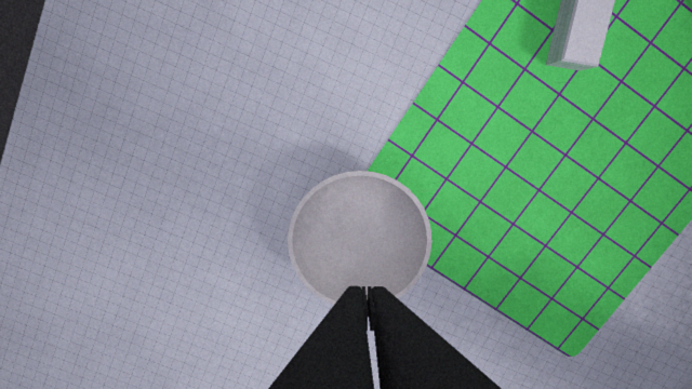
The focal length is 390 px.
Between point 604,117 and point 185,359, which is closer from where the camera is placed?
point 604,117

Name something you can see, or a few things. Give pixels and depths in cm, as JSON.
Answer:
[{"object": "bowl", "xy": [359, 236], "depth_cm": 27.5}, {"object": "block", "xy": [580, 34], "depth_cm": 23.5}]

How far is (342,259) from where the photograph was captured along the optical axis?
0.913 feet

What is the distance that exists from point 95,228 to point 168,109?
102 mm

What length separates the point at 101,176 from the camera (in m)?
0.272

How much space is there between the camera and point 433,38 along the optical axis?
0.842ft

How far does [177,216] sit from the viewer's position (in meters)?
0.278

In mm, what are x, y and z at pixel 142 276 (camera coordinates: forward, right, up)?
(285, -149, -60)

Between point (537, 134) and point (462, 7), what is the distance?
9.9 cm

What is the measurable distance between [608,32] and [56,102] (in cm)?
37.0

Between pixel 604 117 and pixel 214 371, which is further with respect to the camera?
pixel 214 371

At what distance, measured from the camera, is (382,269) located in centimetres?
27.6

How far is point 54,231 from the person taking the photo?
11.00 inches

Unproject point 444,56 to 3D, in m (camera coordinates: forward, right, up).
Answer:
(0.258, 0.065, 0.091)

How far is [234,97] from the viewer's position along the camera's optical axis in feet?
0.863

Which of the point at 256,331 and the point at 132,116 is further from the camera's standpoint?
the point at 256,331

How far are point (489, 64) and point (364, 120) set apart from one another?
90 millimetres

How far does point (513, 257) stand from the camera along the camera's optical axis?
0.927 feet
